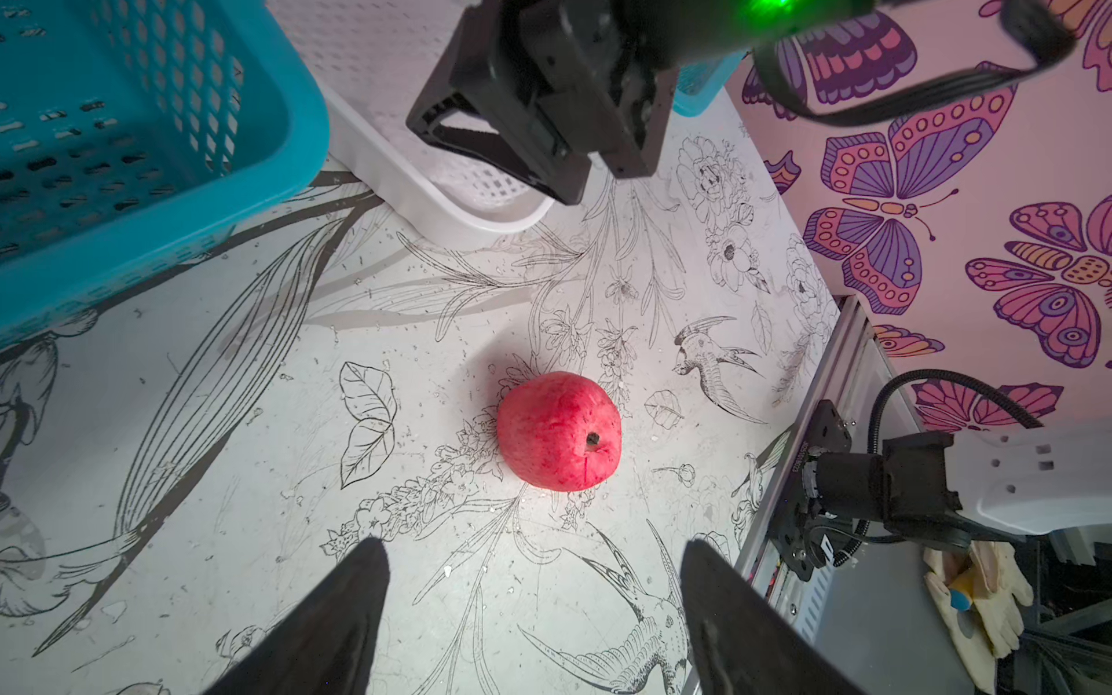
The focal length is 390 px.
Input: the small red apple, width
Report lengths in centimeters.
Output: 7.6
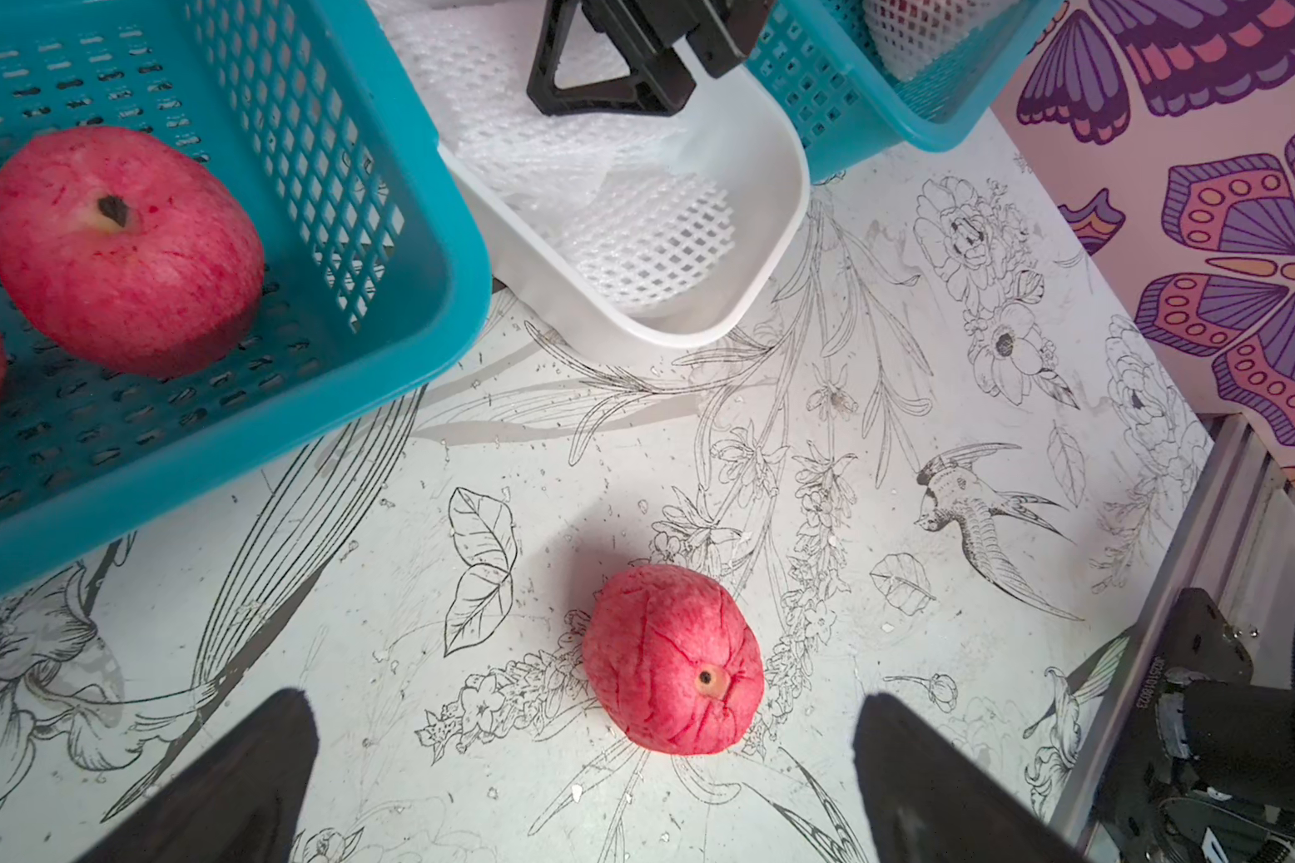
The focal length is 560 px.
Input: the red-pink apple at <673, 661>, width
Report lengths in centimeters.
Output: 7.0
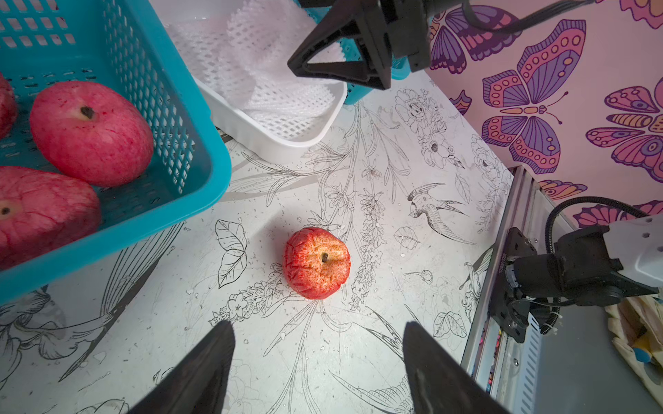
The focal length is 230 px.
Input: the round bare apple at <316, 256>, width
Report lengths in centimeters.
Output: 6.4
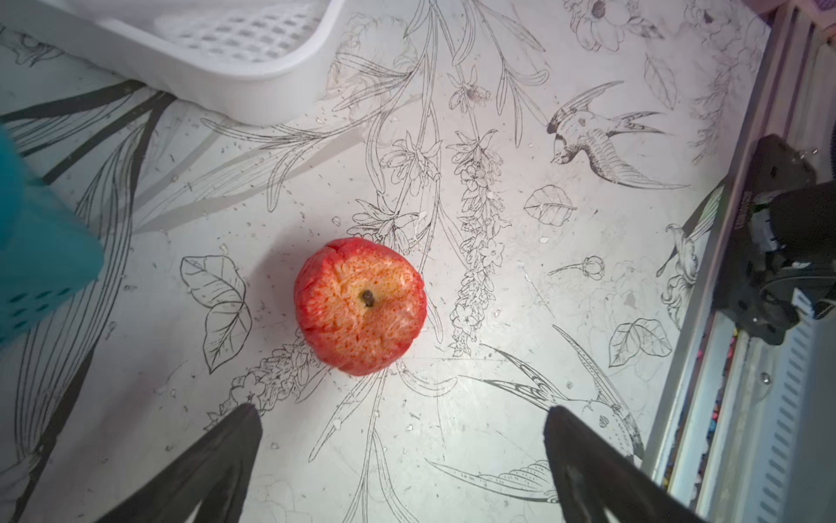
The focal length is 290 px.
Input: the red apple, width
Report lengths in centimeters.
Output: 5.8
